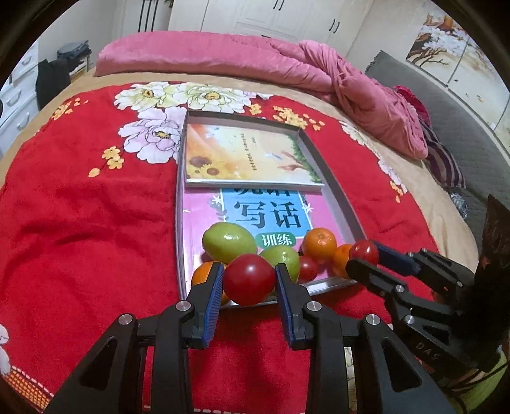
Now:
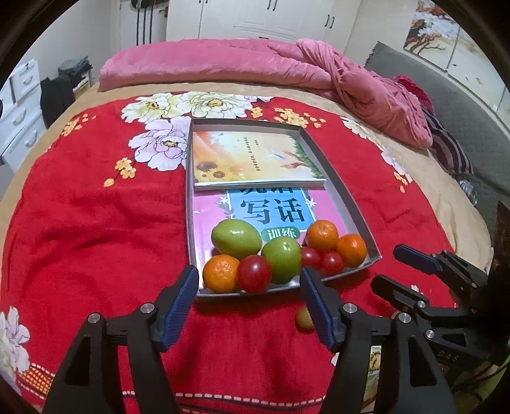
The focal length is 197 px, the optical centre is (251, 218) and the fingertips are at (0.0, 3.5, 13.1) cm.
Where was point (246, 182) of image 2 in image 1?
[241, 182]
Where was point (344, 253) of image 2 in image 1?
[340, 263]
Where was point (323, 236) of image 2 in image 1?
[321, 245]
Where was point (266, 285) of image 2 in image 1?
[263, 299]
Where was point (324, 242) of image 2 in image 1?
[322, 252]
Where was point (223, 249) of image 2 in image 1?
[215, 255]
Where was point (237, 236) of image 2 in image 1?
[232, 242]
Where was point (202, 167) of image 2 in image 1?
[195, 163]
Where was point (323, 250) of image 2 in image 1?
[320, 260]
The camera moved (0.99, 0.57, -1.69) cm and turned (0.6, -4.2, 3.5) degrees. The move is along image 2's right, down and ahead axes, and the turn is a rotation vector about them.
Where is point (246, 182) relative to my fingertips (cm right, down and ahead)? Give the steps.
Same point in image 1: (241, 182)
Lens distortion: small
Without the rotation = (241, 182) rotated by (-0.6, 4.2, -3.5) degrees = (253, 184)
Parallax in x = 253 - 246 = 7 px, too small to triangulate
Estimated depth ≈ 25.9 cm
Right of the camera = (x - centre x) × depth / focal length = (246 - 251) × 25.9 / 197 = -0.7 cm
Down from the camera = (y - centre y) × depth / focal length = (182 - 218) × 25.9 / 197 = -4.7 cm
Offset = (right, down, depth) - fingertips = (-0.7, -4.7, 25.9) - (0.0, 3.5, 13.1) = (-0.7, -8.2, 12.8) cm
Is that point where the fingertips would close? no
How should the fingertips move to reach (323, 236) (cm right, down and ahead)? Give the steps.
Same point in image 1: (321, 245)
Lens distortion: small
Without the rotation = (321, 245) rotated by (-0.6, 4.2, -3.5) degrees = (339, 243)
Parallax in x = 339 - 323 = 16 px
Pixels from centre = 339 - 251 = 88 px
Depth = (focal length × move right - pixels from centre × move ahead) / parallax = (197 × 0.99 - 88 × (-1.69)) / 16 = (195.03 - (-148.72)) / 16 = 343.75 / 16 = 21.5 cm
Right of the camera ≈ 8.3 cm
Down from the camera ≈ 2.1 cm
Offset = (right, down, depth) - fingertips = (8.3, 2.1, 21.5) - (0.0, 3.5, 13.1) = (8.3, -1.4, 8.4) cm
Is that point where the fingertips would close? no
